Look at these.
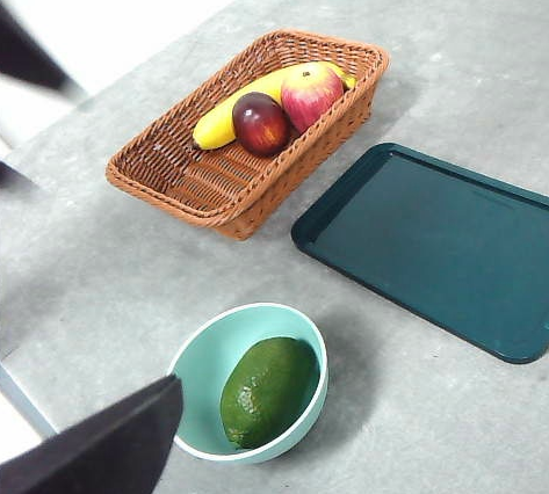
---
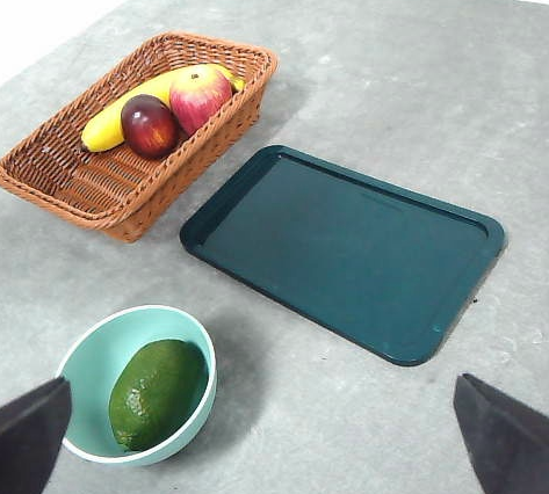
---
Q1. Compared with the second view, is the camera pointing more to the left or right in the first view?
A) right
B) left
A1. B

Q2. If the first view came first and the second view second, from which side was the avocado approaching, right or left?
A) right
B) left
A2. A

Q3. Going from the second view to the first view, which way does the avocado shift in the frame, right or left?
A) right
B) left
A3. A

